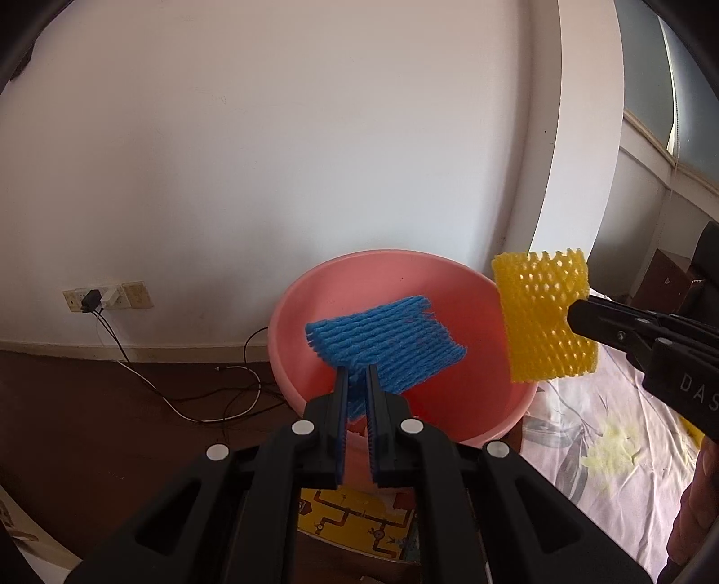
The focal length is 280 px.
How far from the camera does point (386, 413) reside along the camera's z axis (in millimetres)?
84

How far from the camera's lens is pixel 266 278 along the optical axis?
0.66 meters

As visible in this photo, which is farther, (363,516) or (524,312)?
(363,516)

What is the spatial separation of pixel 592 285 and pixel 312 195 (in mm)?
1369

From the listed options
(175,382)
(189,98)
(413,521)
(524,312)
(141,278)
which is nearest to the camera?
(524,312)

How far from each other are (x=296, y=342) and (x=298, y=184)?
0.41m

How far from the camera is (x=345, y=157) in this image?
507 millimetres

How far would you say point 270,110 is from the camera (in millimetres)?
421

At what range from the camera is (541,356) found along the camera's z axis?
126 millimetres

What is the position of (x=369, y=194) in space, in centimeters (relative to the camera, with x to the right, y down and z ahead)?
(2.4, -23.8, 56.3)

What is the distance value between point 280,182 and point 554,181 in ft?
1.96

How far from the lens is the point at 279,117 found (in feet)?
1.42

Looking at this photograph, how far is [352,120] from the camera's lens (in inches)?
18.03

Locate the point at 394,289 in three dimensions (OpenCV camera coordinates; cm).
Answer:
(4.2, -1.8, 31.9)

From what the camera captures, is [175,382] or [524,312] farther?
[175,382]

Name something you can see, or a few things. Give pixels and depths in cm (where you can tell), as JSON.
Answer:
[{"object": "pink plastic basin", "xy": [360, 279], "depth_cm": 30.3}, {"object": "blue foam net sleeve", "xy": [387, 344]}, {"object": "yellow sleeve", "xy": [542, 315], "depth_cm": 13.0}]

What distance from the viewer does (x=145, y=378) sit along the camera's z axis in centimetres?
71.5

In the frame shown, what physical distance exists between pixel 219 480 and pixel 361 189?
22.89 inches
